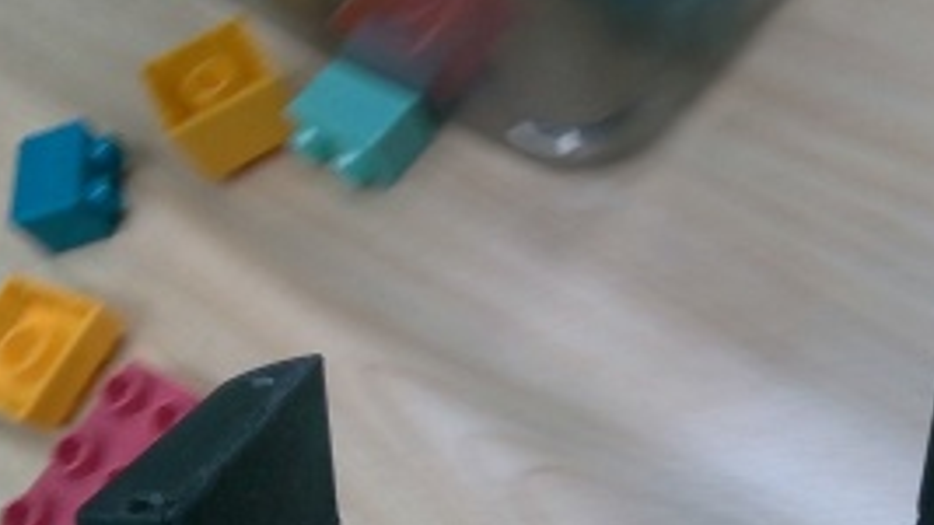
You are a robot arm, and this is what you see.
[request] Estimate the width of the blue brick at (x=68, y=162): is it above 0.5 inches?
(A) No
(B) Yes
[reply] B
[request] If someone slid the blue brick at (x=68, y=162) over to the yellow brick at (x=29, y=358), would it travel up or down in the frame?
(A) down
(B) up
[reply] A
[request] Does the yellow brick at (x=29, y=358) have to shift right or left so it's in the horizontal middle of the photo?
(A) left
(B) right
[reply] B
